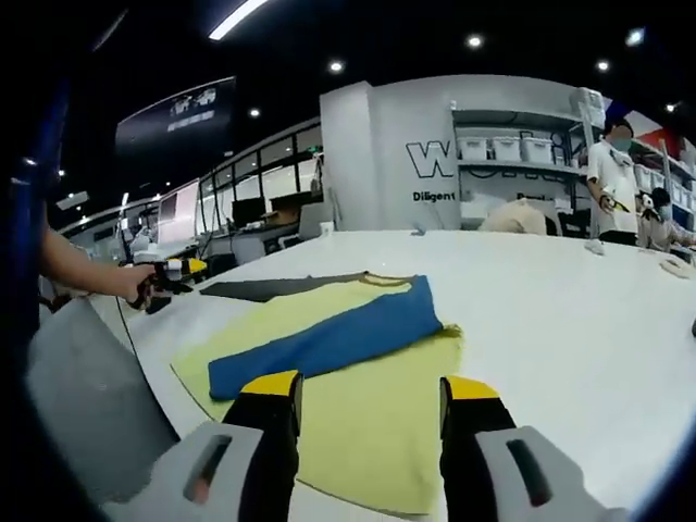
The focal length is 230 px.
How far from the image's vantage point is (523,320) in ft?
0.921

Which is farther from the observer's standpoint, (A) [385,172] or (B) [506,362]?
(A) [385,172]

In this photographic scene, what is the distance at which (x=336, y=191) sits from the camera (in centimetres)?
277.2

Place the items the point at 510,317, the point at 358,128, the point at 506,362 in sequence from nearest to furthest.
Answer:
1. the point at 506,362
2. the point at 510,317
3. the point at 358,128

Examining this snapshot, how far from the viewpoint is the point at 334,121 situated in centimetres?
249.2

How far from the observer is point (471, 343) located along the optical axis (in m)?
0.260

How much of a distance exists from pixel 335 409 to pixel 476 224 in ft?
7.096

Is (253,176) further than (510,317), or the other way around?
(253,176)

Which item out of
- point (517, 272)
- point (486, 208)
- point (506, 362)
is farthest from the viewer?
point (486, 208)

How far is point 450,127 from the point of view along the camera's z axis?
7.225 ft

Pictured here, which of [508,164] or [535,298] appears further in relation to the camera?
[508,164]

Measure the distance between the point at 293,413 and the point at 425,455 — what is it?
5.02 inches

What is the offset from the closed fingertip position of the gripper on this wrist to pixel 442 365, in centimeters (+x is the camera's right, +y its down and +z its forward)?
(7.7, 4.7, 9.9)

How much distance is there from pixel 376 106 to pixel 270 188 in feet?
8.563

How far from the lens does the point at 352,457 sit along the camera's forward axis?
0.444 feet

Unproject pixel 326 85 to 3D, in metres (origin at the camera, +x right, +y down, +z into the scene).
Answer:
(-0.485, -2.597, 2.382)

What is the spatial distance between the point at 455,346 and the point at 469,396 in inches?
7.52

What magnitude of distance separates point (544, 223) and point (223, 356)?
165.0 centimetres

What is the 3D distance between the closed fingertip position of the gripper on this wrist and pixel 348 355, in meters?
0.145

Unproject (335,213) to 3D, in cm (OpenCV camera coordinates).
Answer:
(-32.4, -72.5, 276.8)

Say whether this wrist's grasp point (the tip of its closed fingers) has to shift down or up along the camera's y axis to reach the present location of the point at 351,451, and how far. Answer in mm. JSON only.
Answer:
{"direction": "down", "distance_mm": 86}

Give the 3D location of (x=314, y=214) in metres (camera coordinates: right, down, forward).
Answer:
(-0.537, -0.660, 2.543)

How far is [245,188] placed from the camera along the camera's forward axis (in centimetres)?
428.1

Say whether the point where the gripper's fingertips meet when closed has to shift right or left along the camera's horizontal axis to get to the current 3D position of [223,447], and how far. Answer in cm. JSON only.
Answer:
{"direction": "left", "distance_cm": 5.2}

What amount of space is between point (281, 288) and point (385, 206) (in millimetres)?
2530

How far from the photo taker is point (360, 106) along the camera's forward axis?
230.3 centimetres

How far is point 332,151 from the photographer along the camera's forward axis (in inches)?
103.70
